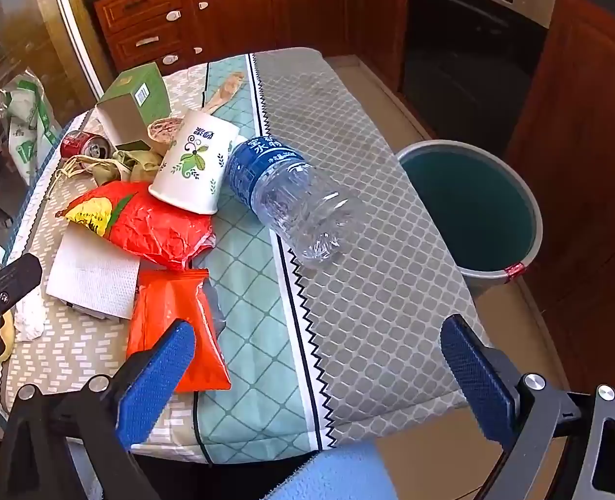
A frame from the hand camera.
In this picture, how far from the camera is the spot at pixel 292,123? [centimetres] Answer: 35.0 cm.
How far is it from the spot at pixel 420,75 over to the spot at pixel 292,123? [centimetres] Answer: 77.5 cm.
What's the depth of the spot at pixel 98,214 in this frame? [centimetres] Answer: 22.0 cm.
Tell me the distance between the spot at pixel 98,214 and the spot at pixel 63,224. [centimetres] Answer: 15.8 cm.
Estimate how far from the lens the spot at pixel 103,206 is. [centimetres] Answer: 22.5 cm.
